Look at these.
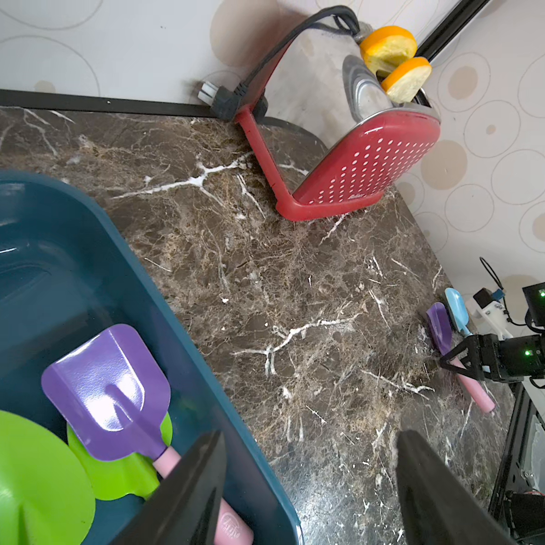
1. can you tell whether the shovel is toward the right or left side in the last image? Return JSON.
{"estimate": "left"}
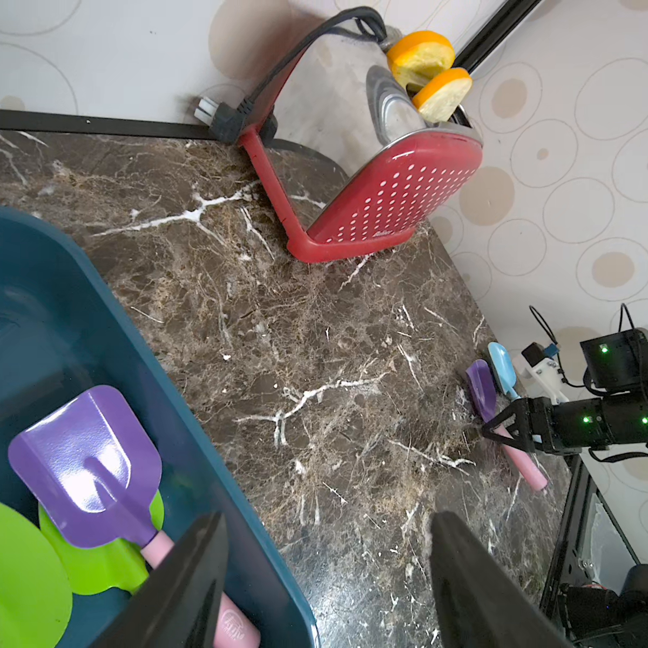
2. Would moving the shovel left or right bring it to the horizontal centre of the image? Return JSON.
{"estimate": "right"}
